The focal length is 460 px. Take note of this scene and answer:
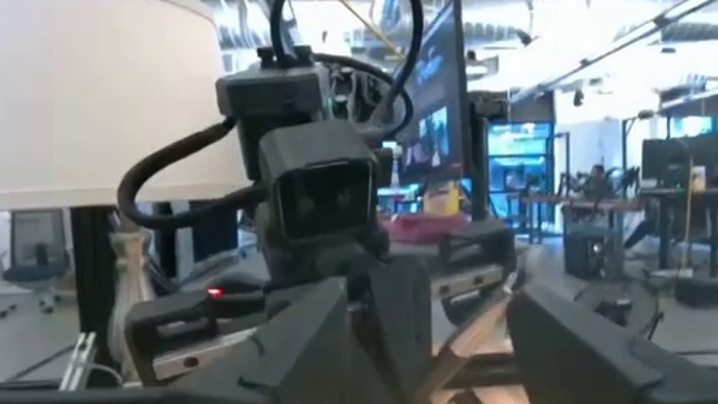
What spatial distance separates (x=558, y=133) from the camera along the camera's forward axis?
4.847 metres

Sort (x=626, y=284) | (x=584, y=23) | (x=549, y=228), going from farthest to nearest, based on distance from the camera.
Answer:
(x=549, y=228), (x=584, y=23), (x=626, y=284)

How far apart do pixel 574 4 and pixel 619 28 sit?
0.502 m

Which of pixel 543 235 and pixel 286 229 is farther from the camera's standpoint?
pixel 543 235

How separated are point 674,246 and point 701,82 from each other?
5.845ft

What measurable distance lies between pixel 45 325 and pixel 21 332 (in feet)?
0.509

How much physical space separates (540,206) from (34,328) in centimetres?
478.1

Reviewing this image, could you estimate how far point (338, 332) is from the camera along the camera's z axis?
0.091m

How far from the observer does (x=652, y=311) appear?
251.6 centimetres

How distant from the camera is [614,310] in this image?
2.479m

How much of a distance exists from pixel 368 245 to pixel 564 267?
195.73 inches

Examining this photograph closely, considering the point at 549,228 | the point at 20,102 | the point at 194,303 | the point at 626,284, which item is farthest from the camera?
the point at 549,228

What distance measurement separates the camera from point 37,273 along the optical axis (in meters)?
4.213

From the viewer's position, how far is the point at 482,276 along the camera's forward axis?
0.762ft

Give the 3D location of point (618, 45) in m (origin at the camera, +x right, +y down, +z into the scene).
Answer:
(2.586, -1.556, 4.418)

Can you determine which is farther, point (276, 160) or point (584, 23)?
point (584, 23)

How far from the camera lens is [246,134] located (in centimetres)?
25.8

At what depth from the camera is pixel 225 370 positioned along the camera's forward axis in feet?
0.204

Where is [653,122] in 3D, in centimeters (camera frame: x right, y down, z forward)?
(304.1, -82.5, 452.2)

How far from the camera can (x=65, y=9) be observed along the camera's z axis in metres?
0.408

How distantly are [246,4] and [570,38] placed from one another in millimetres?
3108

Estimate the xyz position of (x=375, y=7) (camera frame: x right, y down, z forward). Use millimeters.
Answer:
(161, -1813, 4331)

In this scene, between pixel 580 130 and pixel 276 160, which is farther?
pixel 580 130
